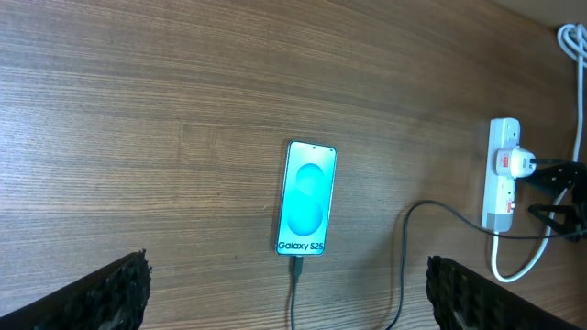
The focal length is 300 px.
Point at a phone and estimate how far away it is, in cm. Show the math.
Pixel: (310, 161)
Endpoints: (300, 254), (313, 144)
Span in the image = √((313 - 300)² + (254 - 144)²) = 111 px
Physical span ≈ 14.4 cm
Depth = focal length · physical span / span in the image = 300 · 14.4 / 111 = 38.9 cm
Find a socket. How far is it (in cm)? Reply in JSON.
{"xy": [504, 128], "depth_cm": 52.9}
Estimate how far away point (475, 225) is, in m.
0.539
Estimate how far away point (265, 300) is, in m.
0.377
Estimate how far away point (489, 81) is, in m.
0.547
